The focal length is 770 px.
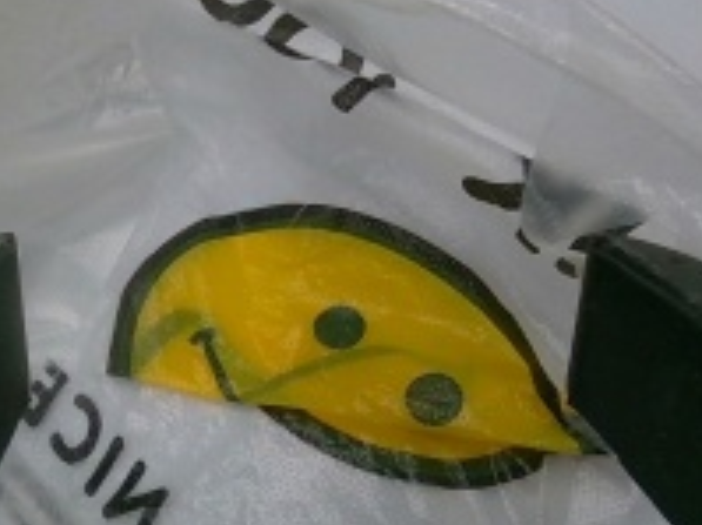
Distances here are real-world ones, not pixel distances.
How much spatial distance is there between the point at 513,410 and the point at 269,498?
0.180 ft

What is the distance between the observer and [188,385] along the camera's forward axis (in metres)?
0.175

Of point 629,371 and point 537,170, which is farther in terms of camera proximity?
point 537,170

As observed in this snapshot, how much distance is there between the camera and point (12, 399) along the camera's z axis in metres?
0.092

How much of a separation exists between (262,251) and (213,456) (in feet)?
0.164

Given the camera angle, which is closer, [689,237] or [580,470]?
[689,237]

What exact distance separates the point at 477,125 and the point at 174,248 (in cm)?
7.8

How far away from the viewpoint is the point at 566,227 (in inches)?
5.80

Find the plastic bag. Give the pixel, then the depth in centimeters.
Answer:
(305,364), 17.5 centimeters

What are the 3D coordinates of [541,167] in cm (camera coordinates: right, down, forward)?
(3.3, -1.7, 14.1)

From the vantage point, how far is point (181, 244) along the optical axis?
0.188 m

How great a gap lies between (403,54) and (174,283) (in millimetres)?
76

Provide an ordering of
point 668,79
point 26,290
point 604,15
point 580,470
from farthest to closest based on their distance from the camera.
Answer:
point 604,15, point 26,290, point 580,470, point 668,79

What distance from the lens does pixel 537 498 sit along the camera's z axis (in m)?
0.164

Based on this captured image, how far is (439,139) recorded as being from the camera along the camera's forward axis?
0.573 ft

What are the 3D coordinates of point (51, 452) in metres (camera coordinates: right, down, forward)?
(-0.070, 0.044, 0.171)

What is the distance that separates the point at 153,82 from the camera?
0.203 metres

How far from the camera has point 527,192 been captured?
0.155m
